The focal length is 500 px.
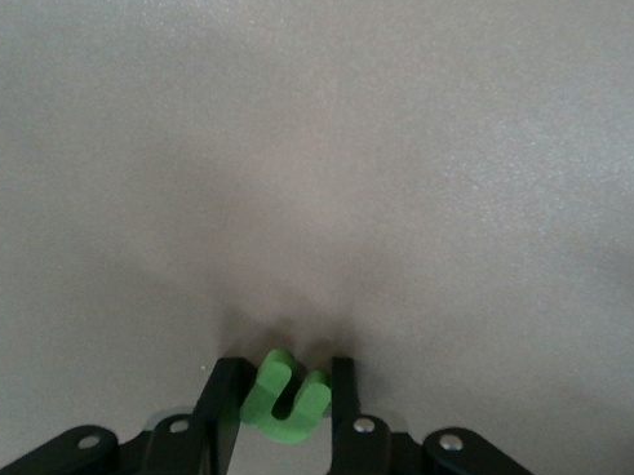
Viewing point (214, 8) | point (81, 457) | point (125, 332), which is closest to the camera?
point (81, 457)

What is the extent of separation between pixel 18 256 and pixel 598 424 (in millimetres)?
183

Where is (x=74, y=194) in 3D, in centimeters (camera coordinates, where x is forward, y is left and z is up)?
(14.3, 7.0, 1.2)

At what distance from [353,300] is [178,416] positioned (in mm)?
57

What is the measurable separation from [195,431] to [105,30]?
0.107 m

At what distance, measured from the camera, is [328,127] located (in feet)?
0.453

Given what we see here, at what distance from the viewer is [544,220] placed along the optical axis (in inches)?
5.63

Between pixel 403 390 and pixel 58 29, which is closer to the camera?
pixel 58 29

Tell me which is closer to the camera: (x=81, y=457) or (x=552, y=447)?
(x=81, y=457)

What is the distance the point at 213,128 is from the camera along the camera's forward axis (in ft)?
0.454

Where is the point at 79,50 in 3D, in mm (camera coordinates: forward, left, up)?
(134, 65, 51)

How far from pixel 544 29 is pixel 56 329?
16.5cm

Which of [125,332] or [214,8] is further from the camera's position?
[125,332]

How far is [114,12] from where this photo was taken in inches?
5.19

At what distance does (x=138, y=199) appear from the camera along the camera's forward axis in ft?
0.468

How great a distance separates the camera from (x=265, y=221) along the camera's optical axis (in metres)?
0.144

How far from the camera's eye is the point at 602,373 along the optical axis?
15.3 cm

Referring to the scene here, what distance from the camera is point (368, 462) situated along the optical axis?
103 millimetres

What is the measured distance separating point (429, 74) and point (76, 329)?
127 millimetres

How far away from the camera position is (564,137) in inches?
5.43

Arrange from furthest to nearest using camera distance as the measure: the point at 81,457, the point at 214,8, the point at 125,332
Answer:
1. the point at 125,332
2. the point at 214,8
3. the point at 81,457

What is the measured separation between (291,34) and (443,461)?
0.110 m

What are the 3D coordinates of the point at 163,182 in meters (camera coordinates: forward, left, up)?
(0.142, 0.044, 0.016)
